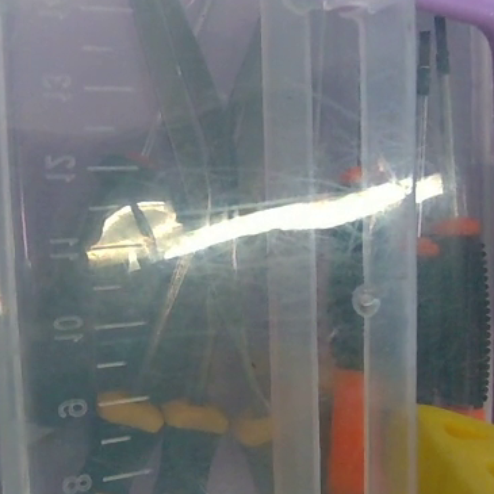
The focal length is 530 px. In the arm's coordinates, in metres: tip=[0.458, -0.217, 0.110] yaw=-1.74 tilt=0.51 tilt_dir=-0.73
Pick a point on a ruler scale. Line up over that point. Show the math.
Ruler scale: pixel (90, 314)
Spot straight below the gripper: (178, 430)
Offset right in the picture: about -0.017 m
Offset up in the picture: about 0.023 m
Picture right, in the arm's axes = (cos(yaw), sin(yaw)) = (cos(-1.74), sin(-1.74)) = (-0.168, -0.986)
Picture up, in the arm's axes = (-sin(yaw), cos(yaw)) = (0.986, -0.168)
Move = offset right * picture right + offset up * picture up = -0.017 * (-0.168, -0.986) + 0.023 * (0.986, -0.168) = (0.026, 0.013) m
New position = tip + move = (0.458, -0.217) + (0.026, 0.013) = (0.484, -0.204) m
Length of the move = sqrt(0.026^2 + 0.013^2) = 0.029 m
Lined up already (within 0.02 m)? 0.029 >= 0.02, so no
